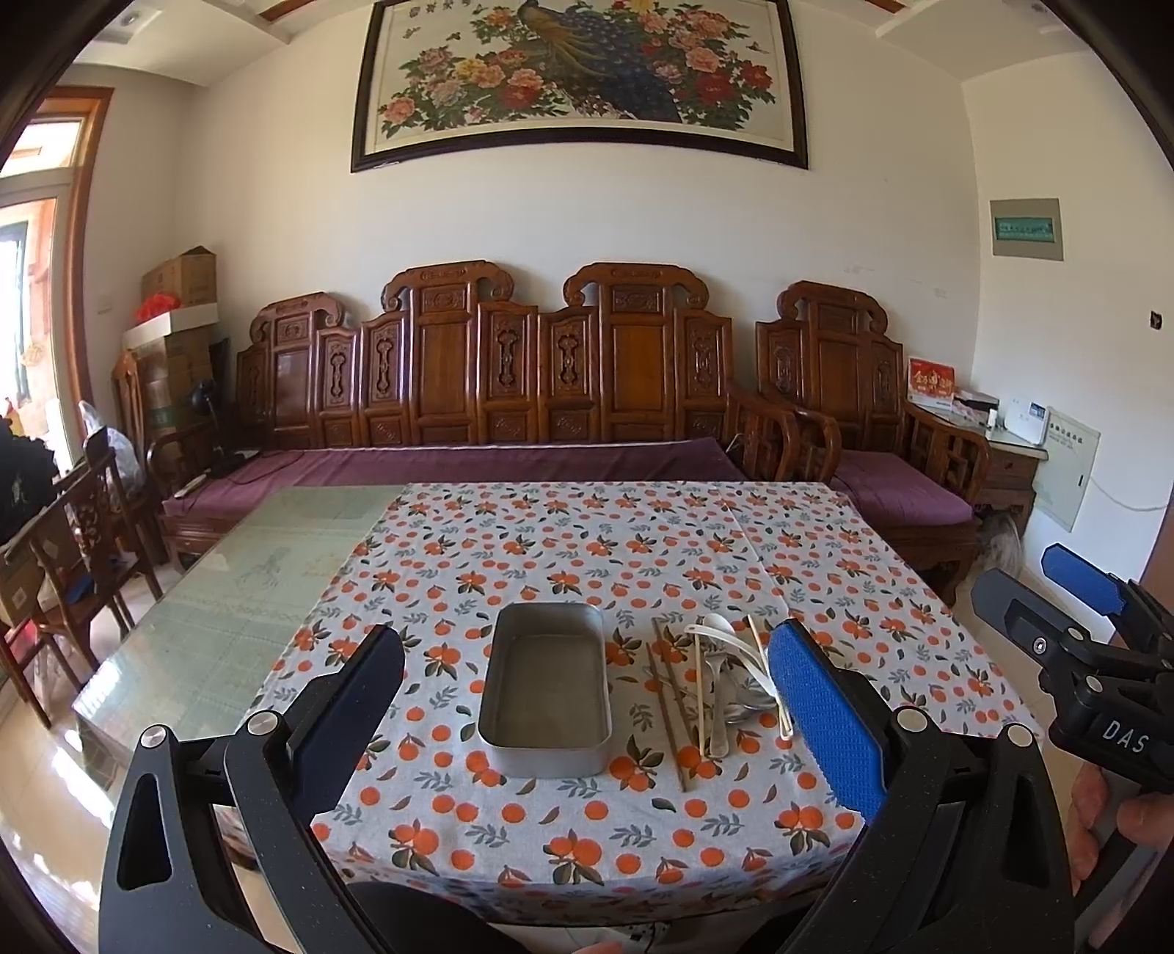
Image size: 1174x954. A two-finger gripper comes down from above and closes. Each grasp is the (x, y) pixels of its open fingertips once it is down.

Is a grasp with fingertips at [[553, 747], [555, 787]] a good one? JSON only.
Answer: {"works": true}

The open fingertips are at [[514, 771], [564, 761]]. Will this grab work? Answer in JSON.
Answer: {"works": false, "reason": "too_narrow"}

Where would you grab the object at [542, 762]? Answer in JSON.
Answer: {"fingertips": [[540, 789], [553, 746]]}

